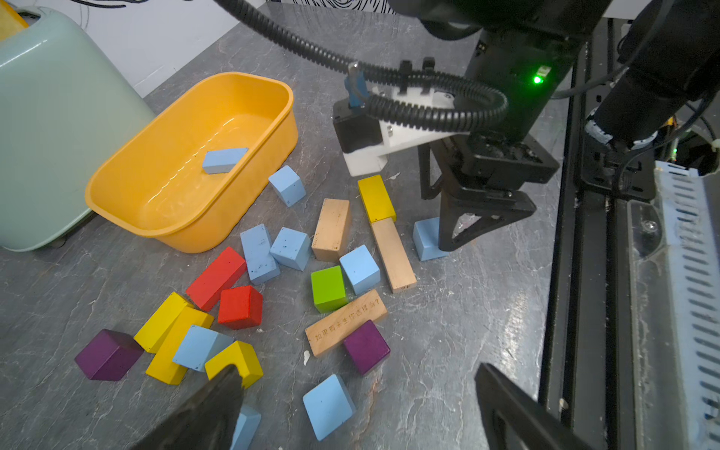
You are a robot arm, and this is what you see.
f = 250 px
(1) Compute the displacement from the fingertips to the light-blue cube near column 328, row 402 in the end-effector frame. Reply in plain English.
Solution: Head 2.2 centimeters left, 10.8 centimeters down and 5.1 centimeters forward.
(2) Please check if the fingers are aligned to the blue cube near column 286, row 182 within 3.6 centimeters. Write 1 for yes and 0 for no.
Solution: 0
(3) Does reaching the glossy yellow plastic tub near column 151, row 189 mean moving the hand left or right? Reply in plain English.
Solution: Left, I think.
(4) From the fingertips, how far forward (along the gripper axis) is the blue cube near column 286, row 182? Reply in plain English.
Solution: Estimated 23.0 centimeters.
(5) How far must the arm move sideways so the gripper is aligned with the blue brick near column 263, row 269? Reply in plain English.
Solution: Roughly 9.9 centimeters left for the blue brick near column 263, row 269.
(6) From the fingertips, how far forward (along the gripper axis) is the blue brick near column 263, row 269? Reply in plain English.
Solution: 15.5 centimeters ahead.
